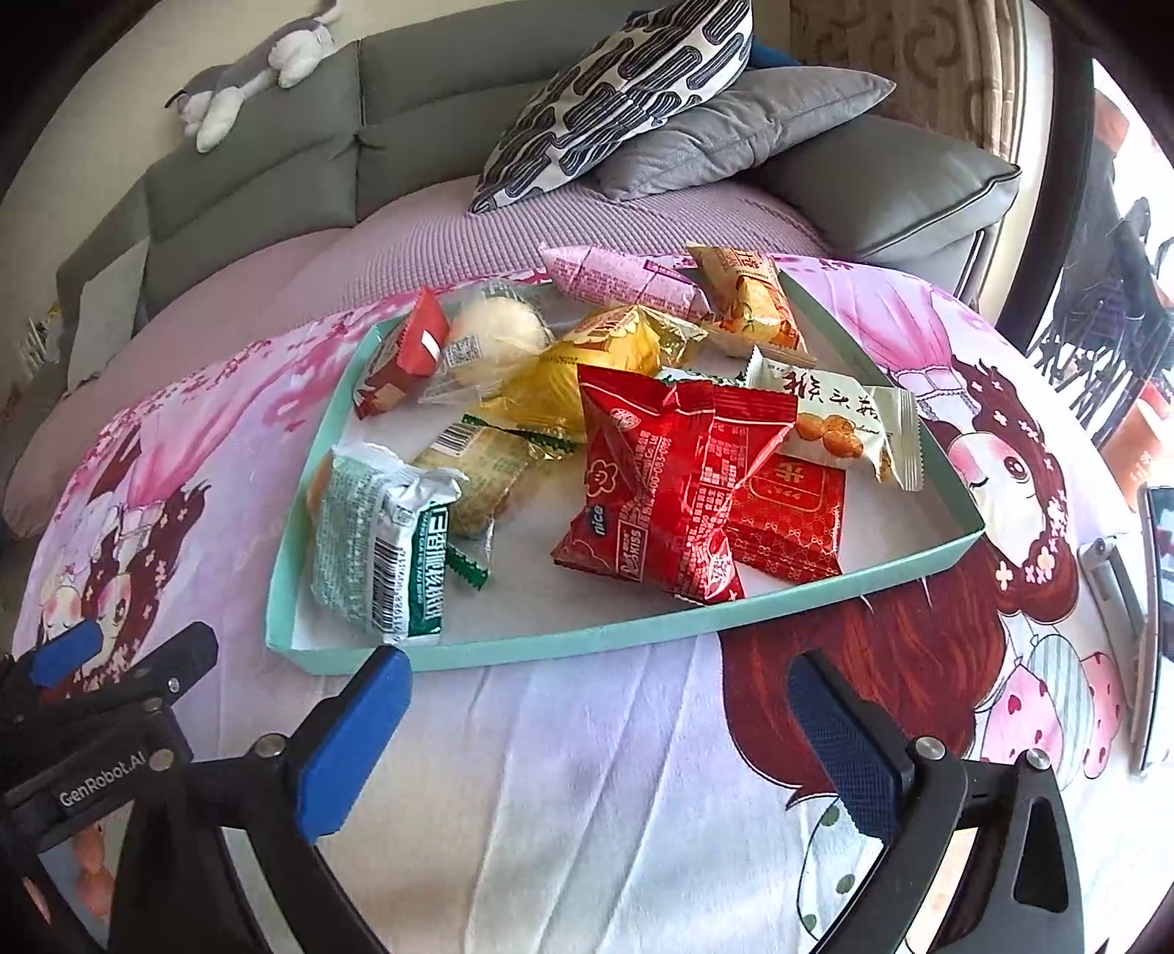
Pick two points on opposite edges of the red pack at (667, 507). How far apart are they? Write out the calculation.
Real size: about 6.7 cm
Opposite edges: (654, 585), (690, 379)
Size in pixels = sqrt((690 - 654)^2 + (585 - 379)^2) = 209 px
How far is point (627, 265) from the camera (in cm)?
21.9
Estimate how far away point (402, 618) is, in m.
0.143
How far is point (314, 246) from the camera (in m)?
0.646
